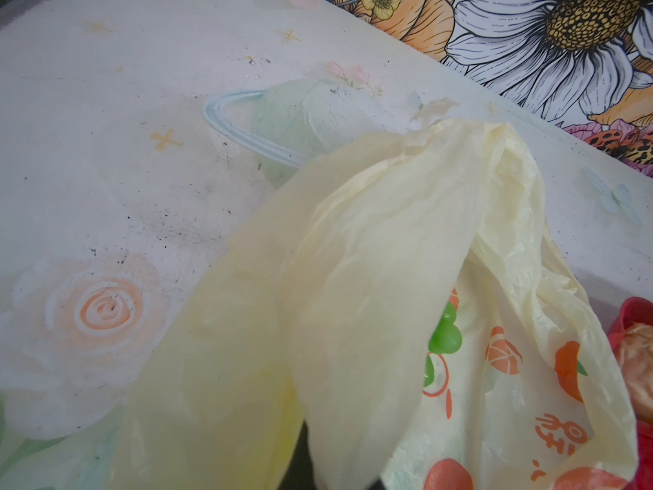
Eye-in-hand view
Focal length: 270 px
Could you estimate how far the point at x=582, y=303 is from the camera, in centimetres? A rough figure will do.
The camera is 19 centimetres from the point at x=582, y=303.
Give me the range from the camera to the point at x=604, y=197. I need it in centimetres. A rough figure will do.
I'd say 44 centimetres.
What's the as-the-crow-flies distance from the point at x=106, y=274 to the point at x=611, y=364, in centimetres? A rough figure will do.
It's about 33 centimetres.
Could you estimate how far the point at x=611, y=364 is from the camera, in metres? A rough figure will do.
That's 0.17 metres.
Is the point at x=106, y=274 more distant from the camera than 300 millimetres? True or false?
False.
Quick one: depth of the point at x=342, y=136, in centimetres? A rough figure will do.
30 centimetres, roughly.
